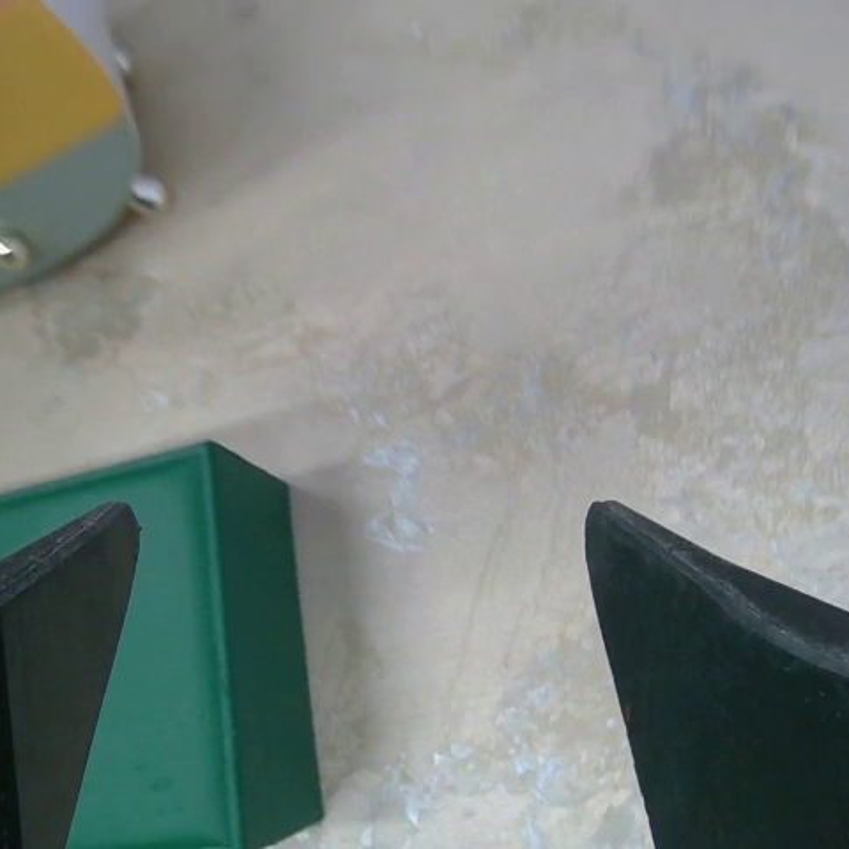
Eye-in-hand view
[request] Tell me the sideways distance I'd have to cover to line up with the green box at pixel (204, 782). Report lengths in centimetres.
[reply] Left 6 cm
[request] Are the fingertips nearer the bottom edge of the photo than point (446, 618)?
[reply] No
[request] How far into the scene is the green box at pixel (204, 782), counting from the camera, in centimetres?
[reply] 30 cm
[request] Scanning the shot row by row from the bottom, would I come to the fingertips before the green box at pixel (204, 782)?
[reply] No
